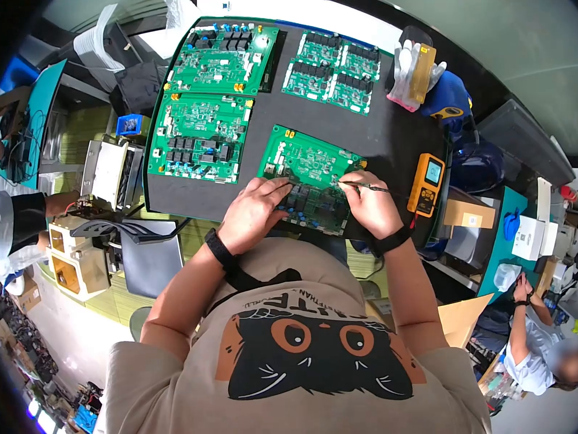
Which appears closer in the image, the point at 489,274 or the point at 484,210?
the point at 484,210

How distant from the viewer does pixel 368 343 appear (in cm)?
19.1

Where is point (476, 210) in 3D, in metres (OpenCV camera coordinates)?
(0.665, -0.027, 0.580)

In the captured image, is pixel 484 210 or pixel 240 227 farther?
pixel 484 210

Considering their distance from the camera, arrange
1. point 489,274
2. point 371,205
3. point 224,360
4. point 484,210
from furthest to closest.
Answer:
point 489,274, point 484,210, point 371,205, point 224,360

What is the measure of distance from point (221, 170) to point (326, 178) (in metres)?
0.21

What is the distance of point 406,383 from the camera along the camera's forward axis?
15.0 cm

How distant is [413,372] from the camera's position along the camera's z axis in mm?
162

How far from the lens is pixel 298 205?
0.43 meters

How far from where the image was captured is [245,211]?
1.087ft

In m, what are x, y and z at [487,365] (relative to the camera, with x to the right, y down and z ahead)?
(1.895, 1.478, 1.109)

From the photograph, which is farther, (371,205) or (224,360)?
(371,205)

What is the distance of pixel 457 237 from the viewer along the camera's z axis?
3.349 ft

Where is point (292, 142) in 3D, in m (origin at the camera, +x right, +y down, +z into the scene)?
(0.005, -0.142, 0.412)

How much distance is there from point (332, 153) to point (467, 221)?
21.96 inches

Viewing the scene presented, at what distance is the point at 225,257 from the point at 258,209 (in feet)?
0.29

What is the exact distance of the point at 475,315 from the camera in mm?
569

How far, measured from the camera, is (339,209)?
44.2 centimetres

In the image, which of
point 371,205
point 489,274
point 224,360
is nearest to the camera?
point 224,360

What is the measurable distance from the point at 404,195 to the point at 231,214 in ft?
1.24

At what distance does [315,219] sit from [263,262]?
0.15 metres

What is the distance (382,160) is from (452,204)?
331 millimetres

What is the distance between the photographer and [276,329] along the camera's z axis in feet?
0.64
